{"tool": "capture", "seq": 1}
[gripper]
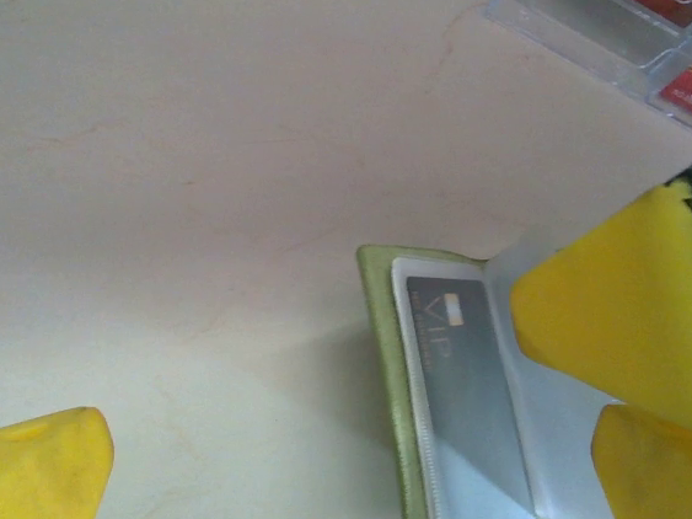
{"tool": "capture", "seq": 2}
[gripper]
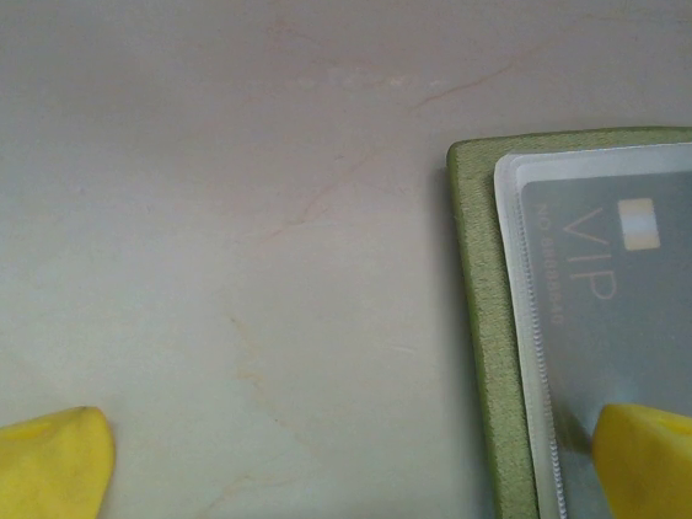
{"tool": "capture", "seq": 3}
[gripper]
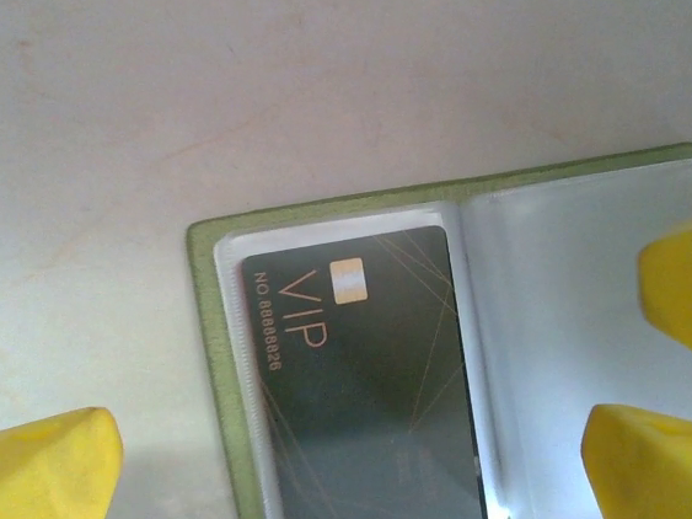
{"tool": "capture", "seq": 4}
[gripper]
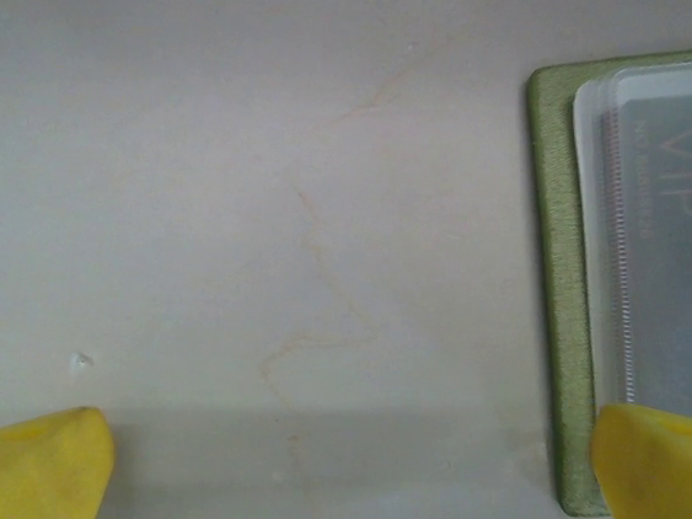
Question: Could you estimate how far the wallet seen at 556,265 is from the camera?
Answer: Roughly 4.3 in.

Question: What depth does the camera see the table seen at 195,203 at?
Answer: 4.1 in, roughly.

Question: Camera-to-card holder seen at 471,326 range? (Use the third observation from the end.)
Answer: It's about 4.0 in away.

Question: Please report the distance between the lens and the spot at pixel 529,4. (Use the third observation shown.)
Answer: I'd say 5.7 in.

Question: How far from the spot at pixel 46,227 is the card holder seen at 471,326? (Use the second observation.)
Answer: Around 3.6 in, point to point.

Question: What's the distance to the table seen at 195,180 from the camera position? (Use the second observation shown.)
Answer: I'd estimate 4.1 in.

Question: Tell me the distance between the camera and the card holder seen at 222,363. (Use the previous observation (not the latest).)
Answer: Maybe 5.2 in.

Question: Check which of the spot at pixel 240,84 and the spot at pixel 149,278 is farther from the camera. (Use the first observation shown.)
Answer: The spot at pixel 240,84, it's more distant.

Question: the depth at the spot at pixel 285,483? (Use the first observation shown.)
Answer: The depth is 6.6 in.

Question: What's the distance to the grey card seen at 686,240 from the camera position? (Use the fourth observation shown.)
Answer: I'd say 4.3 in.

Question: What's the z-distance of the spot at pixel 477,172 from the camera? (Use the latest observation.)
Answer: 4.3 in.

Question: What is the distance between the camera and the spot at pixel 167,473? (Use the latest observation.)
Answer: The spot at pixel 167,473 sits about 4.2 in away.

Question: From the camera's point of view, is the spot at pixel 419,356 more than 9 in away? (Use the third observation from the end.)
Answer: No

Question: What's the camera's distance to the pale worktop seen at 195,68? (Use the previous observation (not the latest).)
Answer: 5.1 in or so.

